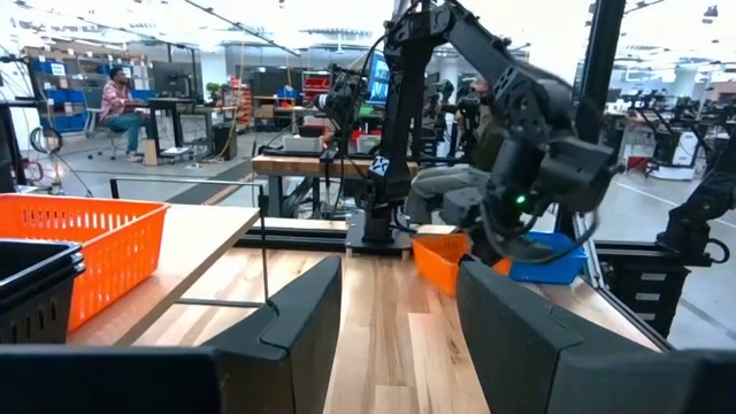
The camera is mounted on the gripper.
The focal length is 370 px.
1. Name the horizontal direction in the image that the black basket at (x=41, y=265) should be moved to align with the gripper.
right
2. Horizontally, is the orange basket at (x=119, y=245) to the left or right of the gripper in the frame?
left
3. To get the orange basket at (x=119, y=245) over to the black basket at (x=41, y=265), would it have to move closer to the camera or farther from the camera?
closer
